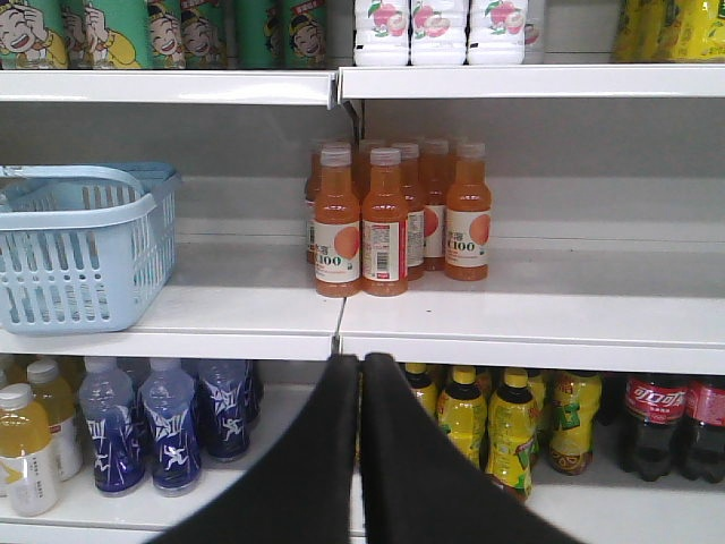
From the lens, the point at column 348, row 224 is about 29 in away.
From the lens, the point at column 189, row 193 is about 39 in away.
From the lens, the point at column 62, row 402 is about 32 in away.
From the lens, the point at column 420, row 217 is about 31 in away.
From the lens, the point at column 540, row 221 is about 37 in away.
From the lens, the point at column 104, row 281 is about 25 in away.
